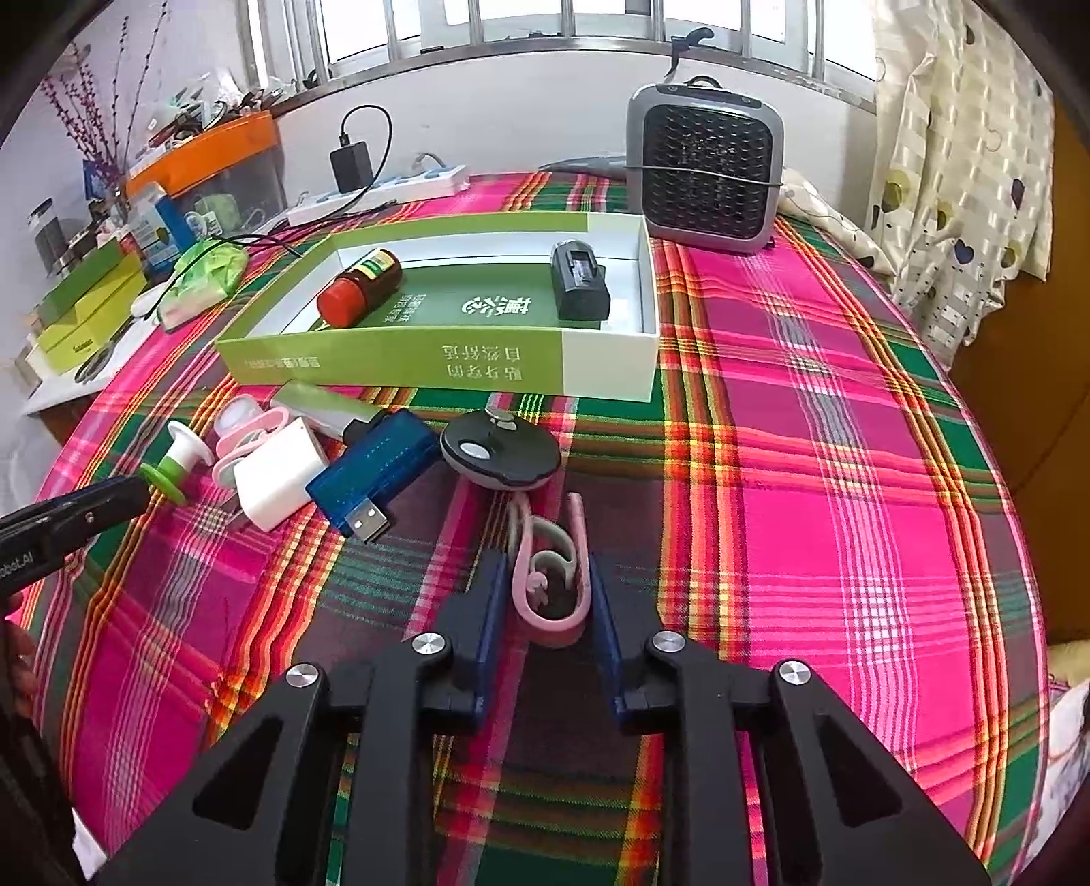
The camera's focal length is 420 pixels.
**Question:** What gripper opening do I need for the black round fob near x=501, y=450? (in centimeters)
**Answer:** approximately 3.8 centimeters

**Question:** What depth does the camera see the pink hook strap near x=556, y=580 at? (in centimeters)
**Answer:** approximately 11.5 centimeters

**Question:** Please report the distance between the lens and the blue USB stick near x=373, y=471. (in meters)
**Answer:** approximately 0.143 meters

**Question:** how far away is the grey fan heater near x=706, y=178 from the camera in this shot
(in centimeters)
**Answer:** approximately 23.2 centimeters

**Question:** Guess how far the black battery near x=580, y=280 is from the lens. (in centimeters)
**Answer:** approximately 20.4 centimeters

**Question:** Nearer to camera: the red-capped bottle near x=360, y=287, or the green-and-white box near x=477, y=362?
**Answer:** the green-and-white box

